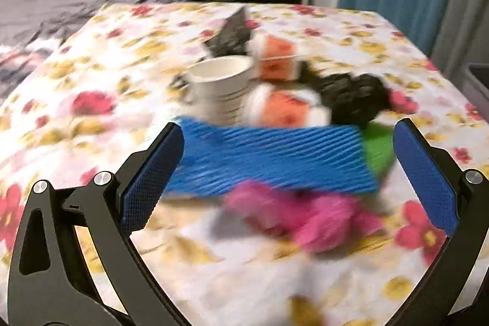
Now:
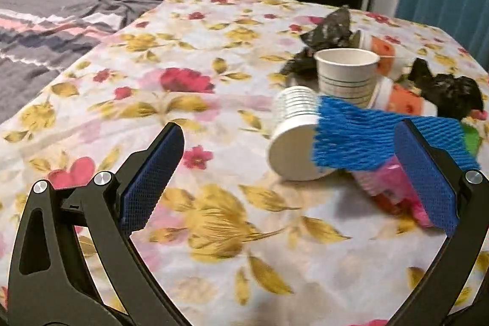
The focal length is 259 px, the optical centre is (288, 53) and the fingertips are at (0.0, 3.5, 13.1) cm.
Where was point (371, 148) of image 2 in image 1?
[224, 171]
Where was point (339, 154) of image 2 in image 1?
[186, 178]
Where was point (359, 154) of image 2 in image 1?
[208, 178]
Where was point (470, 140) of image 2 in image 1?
[376, 147]
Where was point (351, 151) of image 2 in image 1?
[200, 175]
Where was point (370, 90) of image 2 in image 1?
[242, 102]
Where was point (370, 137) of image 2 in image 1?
[224, 158]
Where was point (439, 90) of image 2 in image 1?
[328, 95]
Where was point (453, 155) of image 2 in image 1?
[343, 173]
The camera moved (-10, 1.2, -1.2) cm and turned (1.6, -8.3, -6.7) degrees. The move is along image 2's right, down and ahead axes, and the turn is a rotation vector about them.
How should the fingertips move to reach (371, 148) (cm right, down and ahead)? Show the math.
Match in image 1: (224, 171)
Lens distortion: too large to triangulate
Depth by eye ~ 19.0 cm
Right of the camera ~ 6.6 cm
Down from the camera ~ 7.6 cm
Offset = (right, down, depth) - fingertips = (6.6, 7.6, 19.0) - (0.0, 3.5, 13.1) = (6.6, 4.1, 5.9) cm
Between the fingers? no
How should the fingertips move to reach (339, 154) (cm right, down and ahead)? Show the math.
Match in image 1: (186, 178)
Lens distortion: too large to triangulate
Depth by eye ~ 17.9 cm
Right of the camera ~ 3.8 cm
Down from the camera ~ 7.5 cm
Offset = (right, down, depth) - fingertips = (3.8, 7.5, 17.9) - (0.0, 3.5, 13.1) = (3.8, 4.0, 4.8) cm
Between the fingers? no
